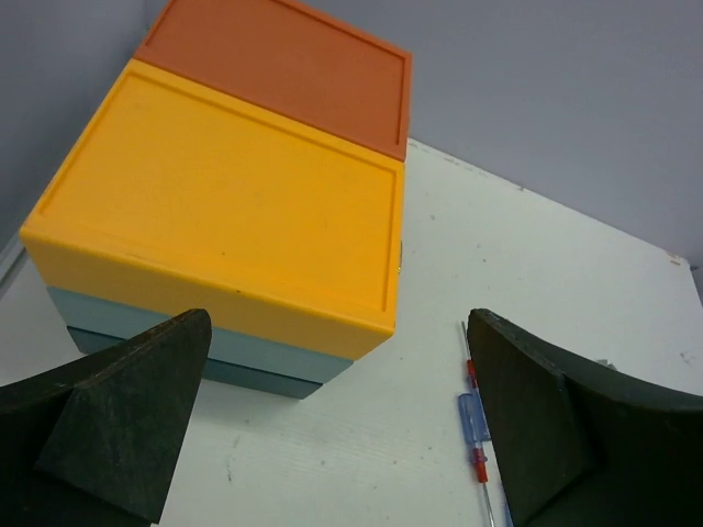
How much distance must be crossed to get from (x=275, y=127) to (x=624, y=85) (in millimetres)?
565

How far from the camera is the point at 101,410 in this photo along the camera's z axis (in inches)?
3.39

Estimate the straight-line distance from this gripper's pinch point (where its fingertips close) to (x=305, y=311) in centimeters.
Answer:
12.8

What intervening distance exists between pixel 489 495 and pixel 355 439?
17.9 centimetres

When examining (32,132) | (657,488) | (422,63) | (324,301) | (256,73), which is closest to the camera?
(657,488)

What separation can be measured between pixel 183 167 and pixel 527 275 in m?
0.583

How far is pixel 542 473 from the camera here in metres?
0.092

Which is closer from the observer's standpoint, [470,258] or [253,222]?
[253,222]

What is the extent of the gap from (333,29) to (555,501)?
0.441 m

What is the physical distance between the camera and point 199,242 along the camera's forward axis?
266mm

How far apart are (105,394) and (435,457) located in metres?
0.482

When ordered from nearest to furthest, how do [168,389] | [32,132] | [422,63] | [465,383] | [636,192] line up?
[168,389]
[32,132]
[465,383]
[422,63]
[636,192]

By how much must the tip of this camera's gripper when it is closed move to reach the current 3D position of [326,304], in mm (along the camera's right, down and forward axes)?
(-12, 6, 129)

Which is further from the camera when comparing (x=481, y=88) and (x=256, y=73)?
(x=481, y=88)

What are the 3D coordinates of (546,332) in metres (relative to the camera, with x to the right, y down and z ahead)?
(0.297, 0.097, 0.661)

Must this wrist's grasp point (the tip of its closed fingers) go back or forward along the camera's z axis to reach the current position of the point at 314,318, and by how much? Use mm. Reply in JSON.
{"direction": "forward", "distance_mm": 131}

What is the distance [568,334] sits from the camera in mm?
677

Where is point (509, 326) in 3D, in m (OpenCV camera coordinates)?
(0.044, 0.016, 0.121)

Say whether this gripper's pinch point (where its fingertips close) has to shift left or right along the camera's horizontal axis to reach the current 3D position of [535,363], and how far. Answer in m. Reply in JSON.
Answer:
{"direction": "right", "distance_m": 0.046}

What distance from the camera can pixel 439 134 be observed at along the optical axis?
2.445 ft

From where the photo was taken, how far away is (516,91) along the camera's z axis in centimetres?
65.5

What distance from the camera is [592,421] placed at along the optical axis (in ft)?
0.239

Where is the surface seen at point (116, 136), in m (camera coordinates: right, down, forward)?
(-0.154, -0.086, 0.275)

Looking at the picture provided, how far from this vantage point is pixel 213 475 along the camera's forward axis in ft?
1.351

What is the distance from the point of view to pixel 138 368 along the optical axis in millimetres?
101

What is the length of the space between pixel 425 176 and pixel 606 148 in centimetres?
30.9

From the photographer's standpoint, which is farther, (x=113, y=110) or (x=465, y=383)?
(x=465, y=383)
